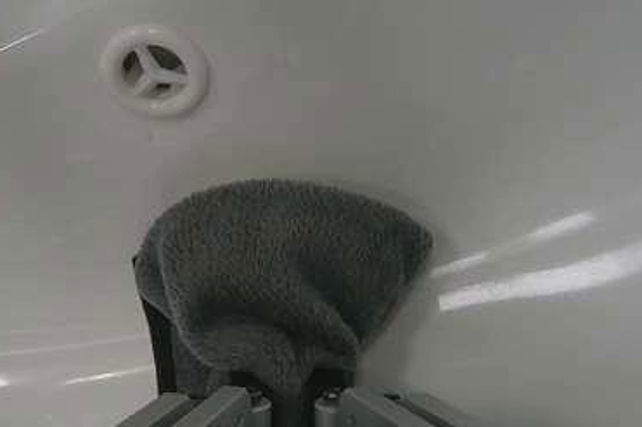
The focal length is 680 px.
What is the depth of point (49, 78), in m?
0.196
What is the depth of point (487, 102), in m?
0.174
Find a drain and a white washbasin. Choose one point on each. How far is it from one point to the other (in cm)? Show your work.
Drain: pixel (153, 68), depth ~ 18.2 cm
White washbasin: pixel (520, 25), depth ~ 16.0 cm
Gap in the image plane ~ 9.0 cm
Depth gap = 18.2 - 16.0 = 2.2 cm
Distance = sqrt(gap in the image plane**2 + depth gap**2) = sqrt(9.0**2 + 2.2**2) = 9.3 cm
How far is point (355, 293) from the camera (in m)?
0.183
